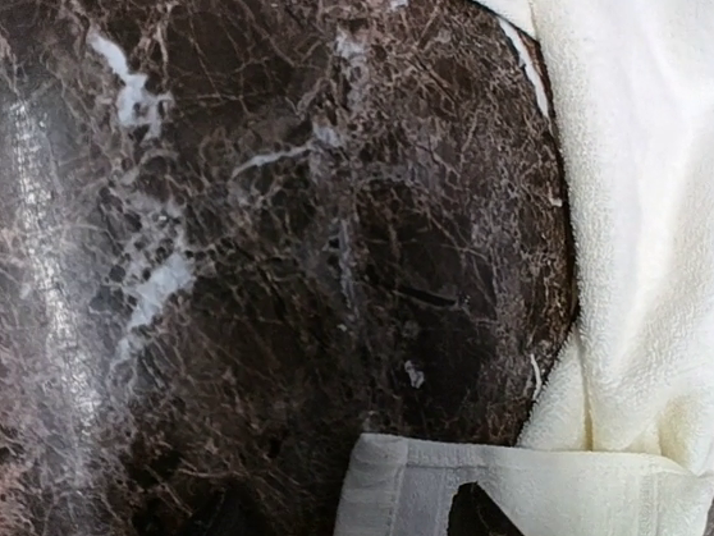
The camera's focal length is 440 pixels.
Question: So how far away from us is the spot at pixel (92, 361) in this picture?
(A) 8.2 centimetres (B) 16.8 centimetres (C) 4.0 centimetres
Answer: (A) 8.2 centimetres

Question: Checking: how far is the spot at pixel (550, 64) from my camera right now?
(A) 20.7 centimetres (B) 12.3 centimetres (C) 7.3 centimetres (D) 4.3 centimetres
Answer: (B) 12.3 centimetres

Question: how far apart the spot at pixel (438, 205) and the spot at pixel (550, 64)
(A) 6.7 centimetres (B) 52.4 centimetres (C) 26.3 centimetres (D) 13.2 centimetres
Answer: (A) 6.7 centimetres

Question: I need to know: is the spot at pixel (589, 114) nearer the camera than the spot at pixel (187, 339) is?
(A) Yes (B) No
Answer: (B) No

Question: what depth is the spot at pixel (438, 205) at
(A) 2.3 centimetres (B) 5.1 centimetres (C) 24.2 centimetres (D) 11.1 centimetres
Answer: (D) 11.1 centimetres

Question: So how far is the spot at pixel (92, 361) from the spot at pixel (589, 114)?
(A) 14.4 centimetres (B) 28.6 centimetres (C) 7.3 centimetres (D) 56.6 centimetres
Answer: (A) 14.4 centimetres

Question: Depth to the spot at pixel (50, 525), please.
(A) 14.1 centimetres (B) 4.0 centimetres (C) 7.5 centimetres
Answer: (C) 7.5 centimetres

